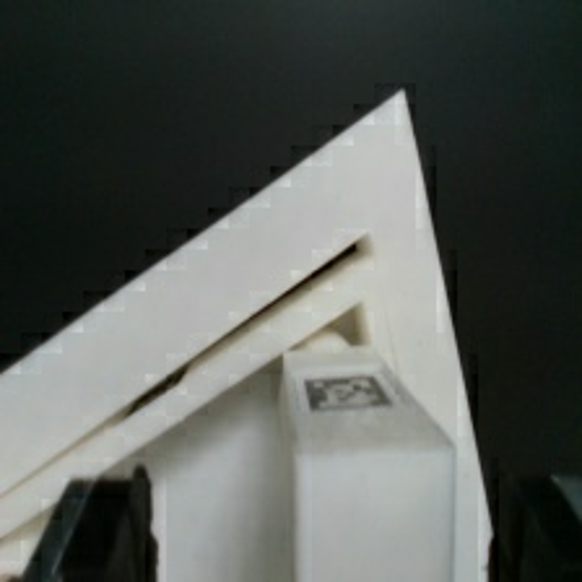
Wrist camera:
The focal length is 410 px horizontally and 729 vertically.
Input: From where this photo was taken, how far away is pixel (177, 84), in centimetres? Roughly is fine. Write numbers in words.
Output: Fifteen centimetres
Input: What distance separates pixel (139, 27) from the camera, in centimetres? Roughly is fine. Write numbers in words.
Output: Fifteen centimetres
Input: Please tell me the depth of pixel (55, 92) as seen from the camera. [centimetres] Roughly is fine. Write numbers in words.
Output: Fifteen centimetres
